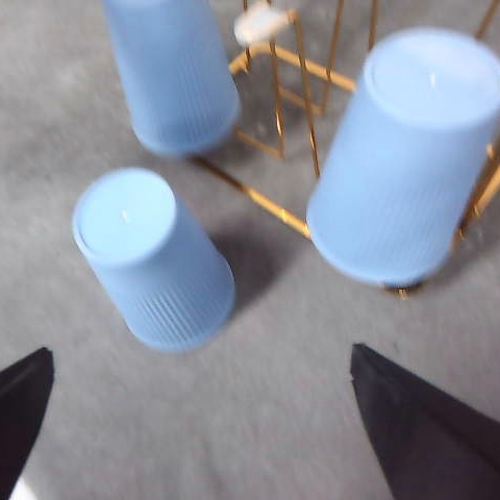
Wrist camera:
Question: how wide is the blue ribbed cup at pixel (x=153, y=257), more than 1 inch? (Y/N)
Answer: Y

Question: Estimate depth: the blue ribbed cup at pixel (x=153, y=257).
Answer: Approx. 9.2 inches

